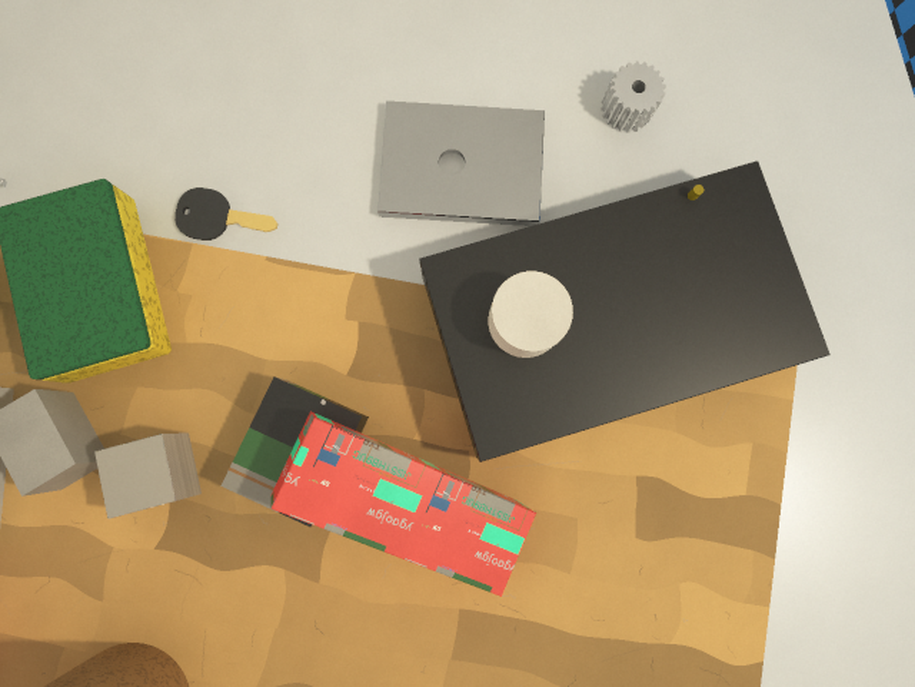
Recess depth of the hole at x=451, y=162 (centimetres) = 0.4
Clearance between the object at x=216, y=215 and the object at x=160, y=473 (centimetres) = 9.9
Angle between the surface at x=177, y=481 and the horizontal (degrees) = 88
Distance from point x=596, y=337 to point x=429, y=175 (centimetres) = 12.2
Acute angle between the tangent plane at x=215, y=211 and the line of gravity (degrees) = 90
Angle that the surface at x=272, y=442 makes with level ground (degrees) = 0
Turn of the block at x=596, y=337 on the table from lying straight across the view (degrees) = 17
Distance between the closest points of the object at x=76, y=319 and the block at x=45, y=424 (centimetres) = 0.5
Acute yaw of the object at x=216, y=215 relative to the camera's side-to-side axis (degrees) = 9
